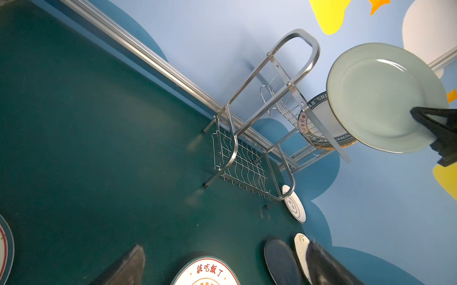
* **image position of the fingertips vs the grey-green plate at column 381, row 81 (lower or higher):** Lower.
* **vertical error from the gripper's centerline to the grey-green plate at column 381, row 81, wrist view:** Up: 7.5 centimeters.
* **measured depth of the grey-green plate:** 30.7 centimeters.
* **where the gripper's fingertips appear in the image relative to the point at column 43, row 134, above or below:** Below.
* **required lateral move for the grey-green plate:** Right.
